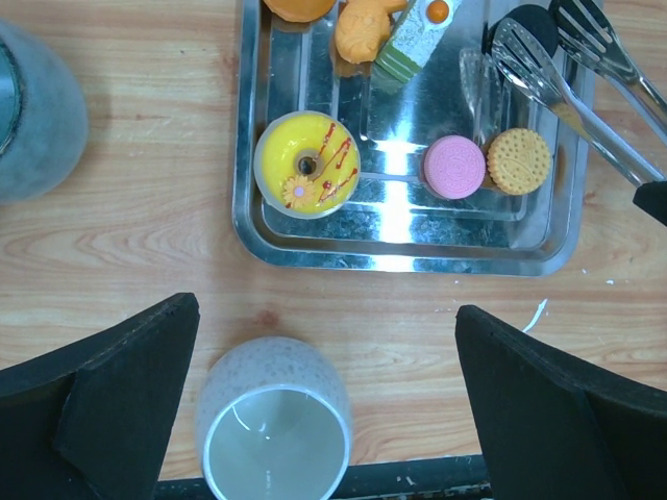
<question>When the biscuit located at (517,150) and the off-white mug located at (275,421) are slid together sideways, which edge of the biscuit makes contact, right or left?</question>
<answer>left</answer>
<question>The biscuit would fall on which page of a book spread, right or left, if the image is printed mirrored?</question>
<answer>left</answer>
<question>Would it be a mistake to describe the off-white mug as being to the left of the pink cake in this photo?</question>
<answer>no</answer>
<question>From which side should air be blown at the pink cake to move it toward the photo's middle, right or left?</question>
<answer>right</answer>
